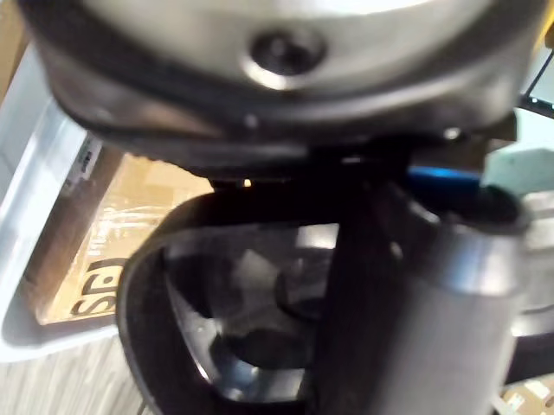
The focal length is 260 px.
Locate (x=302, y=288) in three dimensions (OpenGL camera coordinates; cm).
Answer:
(0.6, -2.9, -11.0)

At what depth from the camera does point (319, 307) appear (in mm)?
115

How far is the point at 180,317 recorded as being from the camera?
0.396ft

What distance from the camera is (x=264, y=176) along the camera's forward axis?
73 mm

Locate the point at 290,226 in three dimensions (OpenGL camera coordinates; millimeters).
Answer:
(1, -2, -80)

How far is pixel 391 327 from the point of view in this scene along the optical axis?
49 millimetres

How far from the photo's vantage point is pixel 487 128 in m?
0.05

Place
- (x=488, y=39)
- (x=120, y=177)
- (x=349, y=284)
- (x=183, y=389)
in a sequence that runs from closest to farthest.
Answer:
(x=488, y=39) → (x=349, y=284) → (x=183, y=389) → (x=120, y=177)

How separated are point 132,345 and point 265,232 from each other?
7.1cm

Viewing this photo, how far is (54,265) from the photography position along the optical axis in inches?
10.98

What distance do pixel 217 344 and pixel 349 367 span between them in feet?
0.28

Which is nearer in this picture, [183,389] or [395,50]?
[395,50]

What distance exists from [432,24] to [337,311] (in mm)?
61

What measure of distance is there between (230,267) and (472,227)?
88 millimetres

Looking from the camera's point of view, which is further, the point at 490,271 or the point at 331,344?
the point at 331,344

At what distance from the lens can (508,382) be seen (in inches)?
5.43

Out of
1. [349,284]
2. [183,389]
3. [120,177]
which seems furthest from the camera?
[120,177]

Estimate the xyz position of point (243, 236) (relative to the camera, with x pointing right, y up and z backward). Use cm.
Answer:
(-1.7, -0.6, -10.3)

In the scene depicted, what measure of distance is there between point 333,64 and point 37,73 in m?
0.26

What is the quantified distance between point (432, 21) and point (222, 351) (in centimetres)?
14.1

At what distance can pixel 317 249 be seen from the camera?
100mm

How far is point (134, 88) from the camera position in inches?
1.79

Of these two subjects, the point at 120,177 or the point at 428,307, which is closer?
the point at 428,307
